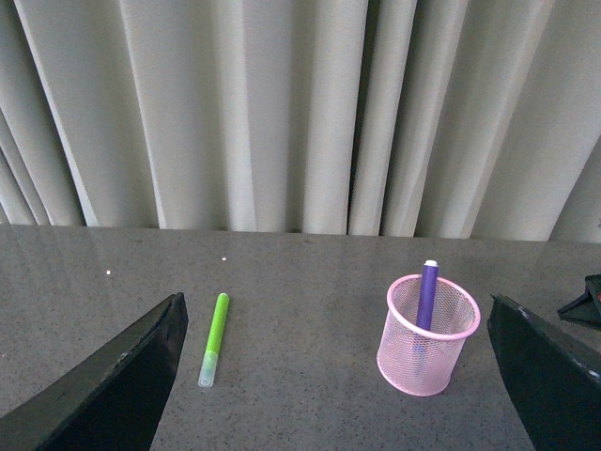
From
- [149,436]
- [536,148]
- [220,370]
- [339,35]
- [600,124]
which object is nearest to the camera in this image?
[149,436]

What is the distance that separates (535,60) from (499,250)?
12.01 inches

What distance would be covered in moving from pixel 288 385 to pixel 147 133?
1.326ft

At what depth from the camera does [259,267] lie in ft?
1.90

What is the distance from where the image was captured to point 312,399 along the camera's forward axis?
1.266 feet

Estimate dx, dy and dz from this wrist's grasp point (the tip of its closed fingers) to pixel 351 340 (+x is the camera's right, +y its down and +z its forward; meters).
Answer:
(0.054, 0.112, 0.357)

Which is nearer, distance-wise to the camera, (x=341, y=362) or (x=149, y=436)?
(x=149, y=436)

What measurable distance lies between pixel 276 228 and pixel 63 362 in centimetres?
37.7

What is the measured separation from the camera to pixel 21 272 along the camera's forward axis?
542mm

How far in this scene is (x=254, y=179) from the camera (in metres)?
0.60

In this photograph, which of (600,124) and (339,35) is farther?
(600,124)

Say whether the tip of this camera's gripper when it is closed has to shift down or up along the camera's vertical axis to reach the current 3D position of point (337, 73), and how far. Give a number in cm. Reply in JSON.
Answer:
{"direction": "up", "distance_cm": 23.9}

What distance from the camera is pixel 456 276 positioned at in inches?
22.96

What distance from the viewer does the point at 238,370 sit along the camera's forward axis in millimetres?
411

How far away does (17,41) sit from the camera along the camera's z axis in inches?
19.60

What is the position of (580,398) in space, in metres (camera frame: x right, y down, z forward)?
(0.054, 0.032, 0.071)

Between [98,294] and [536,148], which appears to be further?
[536,148]

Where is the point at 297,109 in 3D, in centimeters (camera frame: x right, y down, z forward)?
(-0.5, -18.7, 57.6)

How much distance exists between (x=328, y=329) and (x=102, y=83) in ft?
1.56

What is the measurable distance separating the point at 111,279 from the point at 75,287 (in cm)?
4.6

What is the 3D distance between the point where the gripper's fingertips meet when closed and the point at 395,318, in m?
0.28

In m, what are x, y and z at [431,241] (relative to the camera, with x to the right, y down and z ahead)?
(0.234, 0.018, 0.669)

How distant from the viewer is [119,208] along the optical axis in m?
0.65

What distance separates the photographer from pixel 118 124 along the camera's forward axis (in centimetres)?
58.3

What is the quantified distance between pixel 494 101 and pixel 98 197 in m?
0.64

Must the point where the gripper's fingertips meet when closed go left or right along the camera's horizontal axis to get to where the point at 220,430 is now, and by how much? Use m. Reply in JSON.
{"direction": "left", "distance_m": 0.085}

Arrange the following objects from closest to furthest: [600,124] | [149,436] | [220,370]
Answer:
1. [149,436]
2. [220,370]
3. [600,124]
